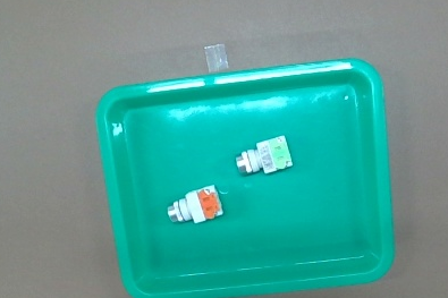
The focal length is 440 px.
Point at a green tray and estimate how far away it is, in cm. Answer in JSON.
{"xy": [307, 226], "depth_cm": 54.9}
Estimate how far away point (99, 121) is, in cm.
50.7
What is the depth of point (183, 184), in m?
0.545
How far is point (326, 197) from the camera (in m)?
0.544
